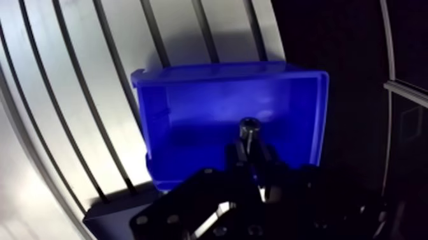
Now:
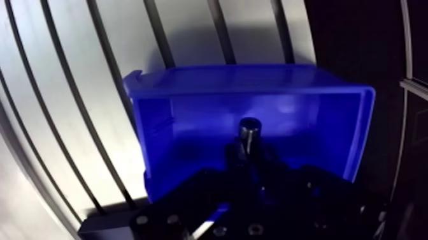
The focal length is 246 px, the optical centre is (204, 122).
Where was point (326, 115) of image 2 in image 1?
[296, 101]
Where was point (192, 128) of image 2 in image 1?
[185, 117]
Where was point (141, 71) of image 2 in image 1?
[143, 70]
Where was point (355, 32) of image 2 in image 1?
[337, 38]
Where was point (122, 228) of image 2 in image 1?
[124, 211]
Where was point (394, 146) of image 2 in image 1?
[381, 146]
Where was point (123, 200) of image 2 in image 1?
[125, 187]
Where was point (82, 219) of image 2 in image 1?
[86, 209]
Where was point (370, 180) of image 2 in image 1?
[360, 181]
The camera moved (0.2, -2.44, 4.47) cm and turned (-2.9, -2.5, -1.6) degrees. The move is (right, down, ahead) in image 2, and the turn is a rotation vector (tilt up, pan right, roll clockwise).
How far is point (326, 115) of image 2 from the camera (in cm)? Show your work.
In image 1: (296, 101)
Lens distortion: too large to triangulate
Depth by eye ≈ 19.1 cm
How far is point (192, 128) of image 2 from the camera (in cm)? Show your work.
In image 1: (185, 117)
Lens distortion: small
Without the rotation = (185, 117) rotated by (2.9, 2.5, 1.6) degrees = (196, 104)
Shift in y = 104 - 128 = -24 px
Pixels from centre = 104 - 122 = -18 px
Depth = (focal length * move down - pixels from centre * move ahead) / shift = (246 * (-2.44) - (-18) * 4.47) / (-24) = (-600.24 - (-80.46)) / (-24) = -519.78 / (-24) = 21.7 cm
